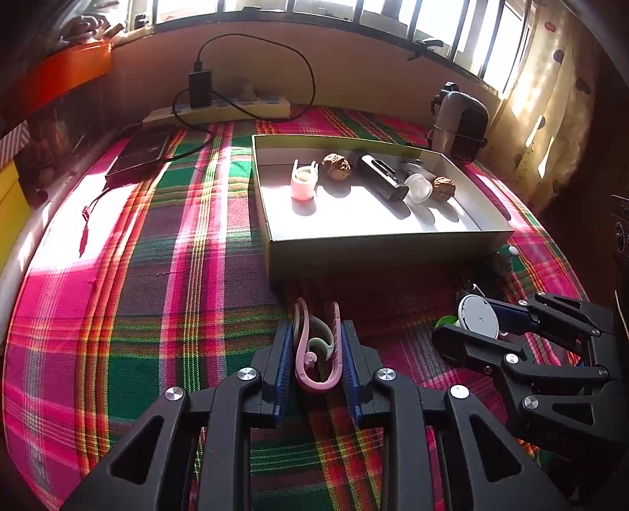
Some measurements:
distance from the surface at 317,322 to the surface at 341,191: 14.0 centimetres
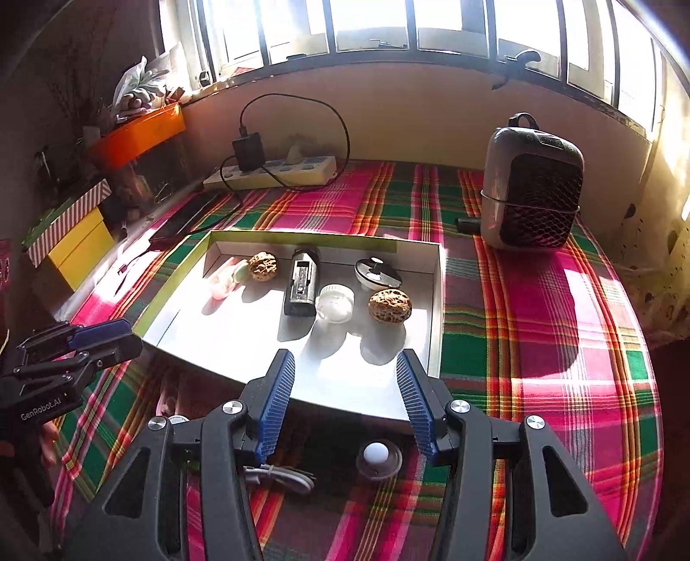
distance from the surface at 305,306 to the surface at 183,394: 12.7 centimetres
